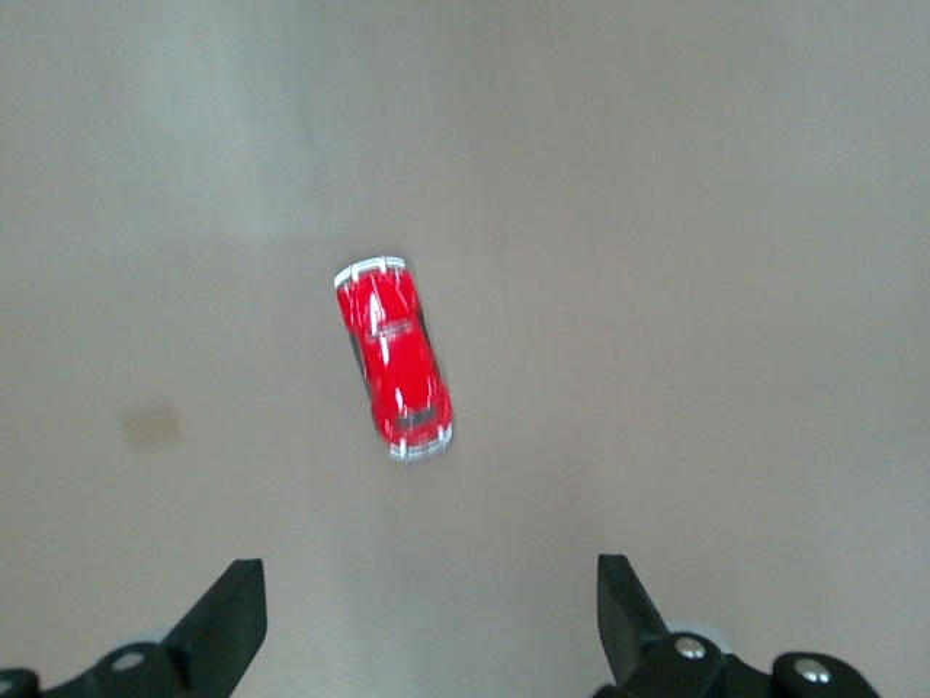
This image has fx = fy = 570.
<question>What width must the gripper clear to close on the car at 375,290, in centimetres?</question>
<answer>About 4.4 cm</answer>
